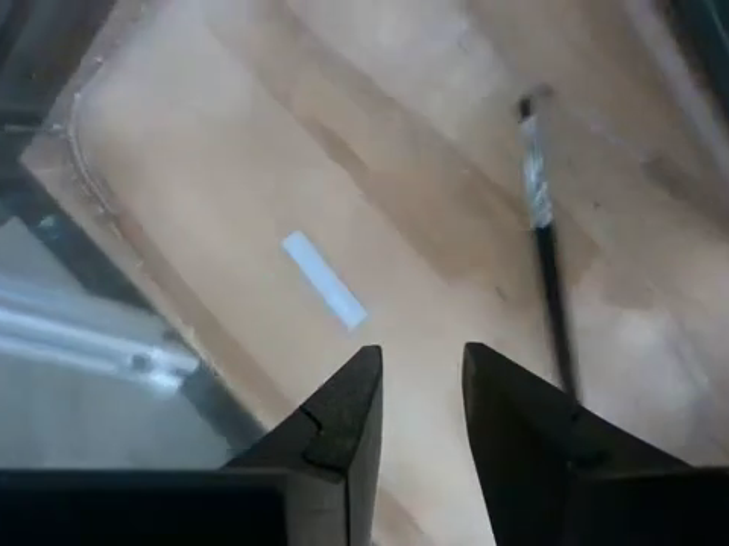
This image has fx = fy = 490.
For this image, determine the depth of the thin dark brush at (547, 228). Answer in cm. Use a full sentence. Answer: The z-distance from the camera to the thin dark brush at (547, 228) is 15 centimetres.
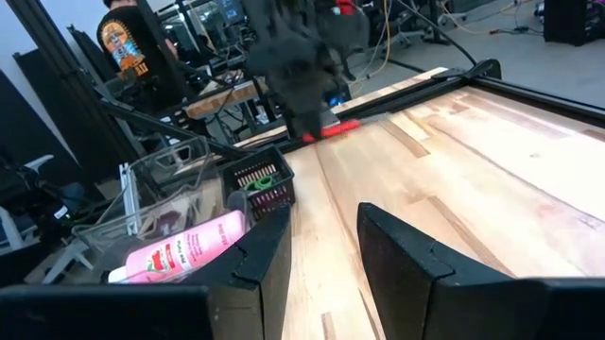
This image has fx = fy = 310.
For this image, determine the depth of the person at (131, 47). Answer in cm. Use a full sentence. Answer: The z-distance from the camera to the person at (131, 47) is 173 centimetres.
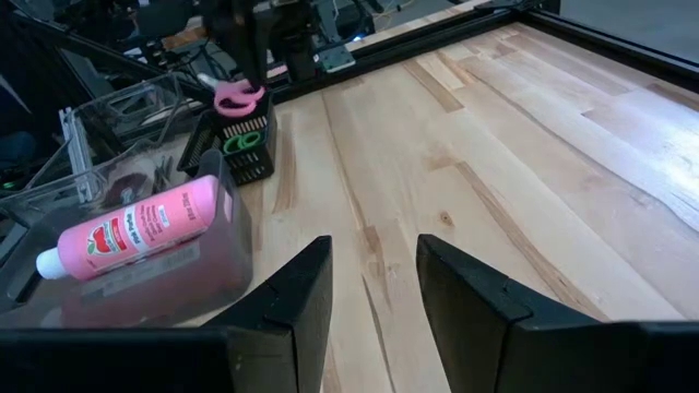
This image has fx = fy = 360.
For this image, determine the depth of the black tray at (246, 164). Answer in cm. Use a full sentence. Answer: The z-distance from the camera to the black tray at (246, 164) is 42 centimetres.
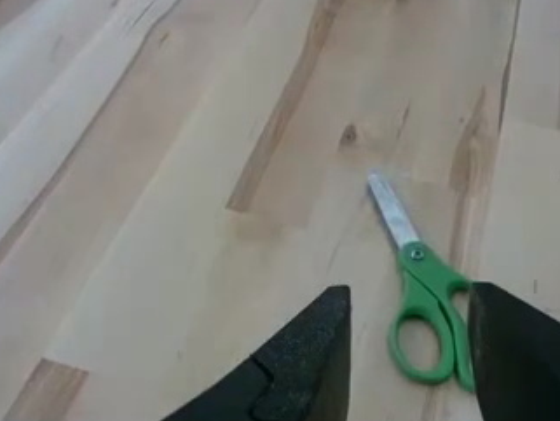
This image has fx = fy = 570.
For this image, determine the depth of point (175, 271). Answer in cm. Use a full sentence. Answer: The z-distance from the camera to point (175, 271) is 27 centimetres.
